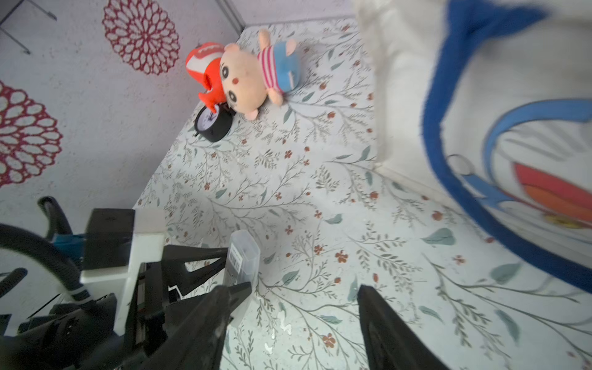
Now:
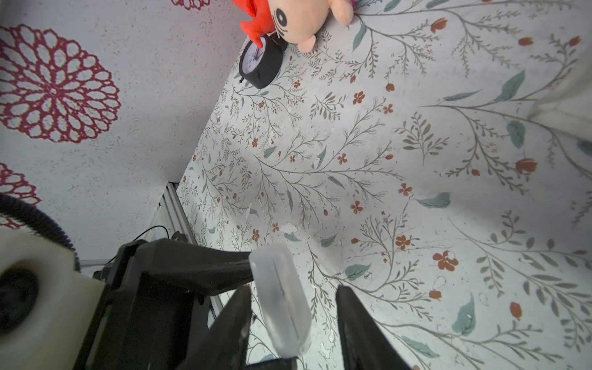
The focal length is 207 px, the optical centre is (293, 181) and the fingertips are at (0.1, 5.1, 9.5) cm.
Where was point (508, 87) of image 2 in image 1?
[364, 153]
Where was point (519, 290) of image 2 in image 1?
[376, 265]
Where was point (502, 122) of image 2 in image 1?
[363, 172]
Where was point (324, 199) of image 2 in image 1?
[266, 226]
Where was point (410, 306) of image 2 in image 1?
[324, 292]
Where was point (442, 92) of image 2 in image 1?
[335, 153]
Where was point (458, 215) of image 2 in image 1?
[346, 227]
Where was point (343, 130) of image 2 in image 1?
[279, 176]
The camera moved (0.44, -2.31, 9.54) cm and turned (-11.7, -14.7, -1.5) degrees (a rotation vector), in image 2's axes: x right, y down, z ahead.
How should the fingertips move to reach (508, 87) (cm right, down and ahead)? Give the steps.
In image 1: (364, 153)
Lens distortion: small
Without the rotation = (364, 153) rotated by (11.7, 14.7, 1.5) degrees = (439, 104)
Shift in x = 439 - 508 = -69 px
Pixels from centre = 439 - 293 = 146 px
Depth = (focal length · move right - pixels from centre · move ahead) / shift = (207 · 0.44 - 146 · 9.54) / (-69) = (91.08 - 1392.84) / (-69) = -1301.76 / (-69) = 18.9 cm
Right of the camera ≈ 19.7 cm
Down from the camera ≈ -7.9 cm
Offset = (right, down, depth) - fingertips = (19.7, -7.9, 18.9) - (0.1, 5.1, 9.5) = (19.6, -13.0, 9.4) cm
Between the fingers? no
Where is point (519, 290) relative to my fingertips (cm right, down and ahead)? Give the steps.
In image 1: (376, 265)
Lens distortion: small
Without the rotation = (376, 265) rotated by (11.7, 14.7, 1.5) degrees = (436, 230)
Shift in x = 436 - 519 = -83 px
Pixels from centre = 436 - 293 = 143 px
Depth = (focal length · move right - pixels from centre · move ahead) / shift = (207 · 0.44 - 143 · 9.54) / (-83) = (91.08 - 1364.22) / (-83) = -1273.14 / (-83) = 15.3 cm
Right of the camera ≈ 16.7 cm
Down from the camera ≈ 7.6 cm
Offset = (right, down, depth) - fingertips = (16.7, 7.6, 15.3) - (0.1, 5.1, 9.5) = (16.6, 2.5, 5.8) cm
Between the fingers? no
